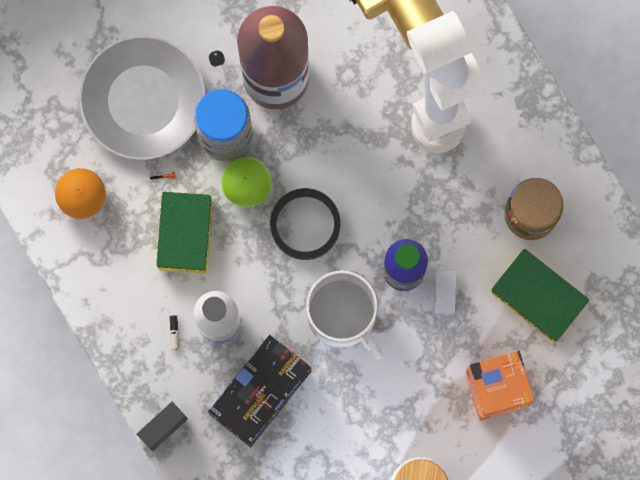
i need the depth for the sponge near (184, 232) -> Around 3.41 meters.
Report the depth value at the box near (162, 426). -> The depth is 3.35 meters.
Tell me the distance from the viewpoint to the bottle near (217, 317). -> Approximately 3.25 meters.
Which would the camera see as farther away: the point at (482, 231) or the point at (123, 442)? -> My answer is the point at (123, 442).
Estimate the distance that separates the block near (445, 292) and the box near (162, 426). -> Looks like 0.41 meters.
Give the depth of the block near (445, 292) relative to the camera. -> It's roughly 3.41 meters from the lens.
Checking: how far is the point at (429, 392) from my camera right now? -> About 3.42 meters.
